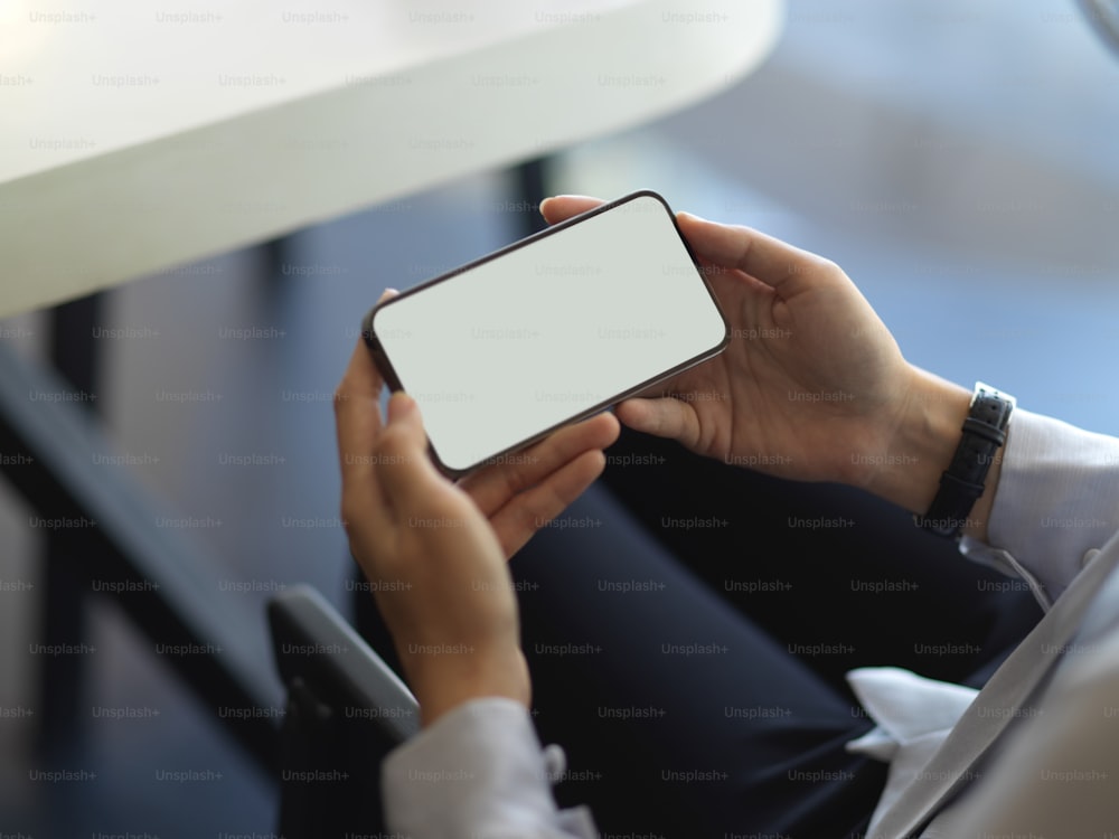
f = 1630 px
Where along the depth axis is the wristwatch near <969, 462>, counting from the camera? Around 68.1 cm
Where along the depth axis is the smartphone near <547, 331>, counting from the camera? Around 64.2 cm
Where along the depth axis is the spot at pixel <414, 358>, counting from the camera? Around 62.9 cm
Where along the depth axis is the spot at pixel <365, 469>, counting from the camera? Around 58.1 cm
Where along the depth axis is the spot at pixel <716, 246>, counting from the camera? Around 66.0 cm
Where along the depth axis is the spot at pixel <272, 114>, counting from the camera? Around 60.9 cm
